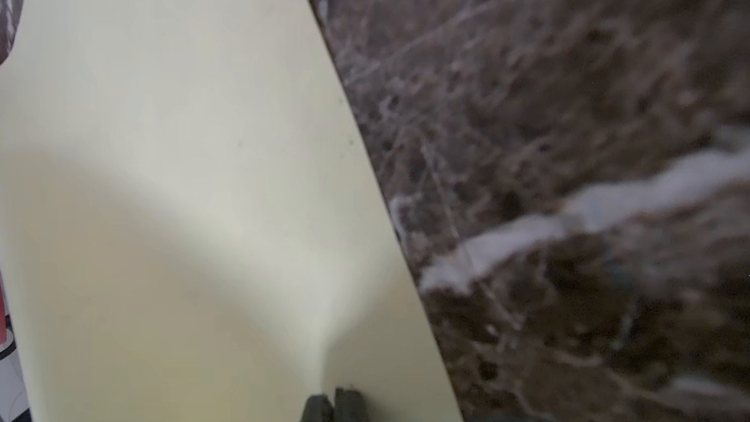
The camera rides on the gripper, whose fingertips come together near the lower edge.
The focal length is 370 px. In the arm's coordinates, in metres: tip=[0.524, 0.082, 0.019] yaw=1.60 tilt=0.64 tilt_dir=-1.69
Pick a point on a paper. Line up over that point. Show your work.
Paper: pixel (127, 75)
Going straight down, the gripper lands at: (342, 404)
Gap right in the image ≈ -0.077 m
Gap up in the image ≈ 0.075 m
Image right, in the arm's axes = (cos(yaw), sin(yaw)) = (cos(1.60), sin(1.60)) = (-0.029, 1.000)
Image up, in the arm's axes = (-sin(yaw), cos(yaw)) = (-1.000, -0.029)
Move = gap right × image right + gap up × image up = -0.077 × (-0.029, 1.000) + 0.075 × (-1.000, -0.029) = (-0.073, -0.079) m
Target = tip + move = (0.524, 0.082) + (-0.073, -0.079) = (0.451, 0.003) m
Distance to move = √((-0.073)² + (-0.079)²) = 0.108 m
Lined up already (within 0.02 m)? 0.108 ≥ 0.02, so no
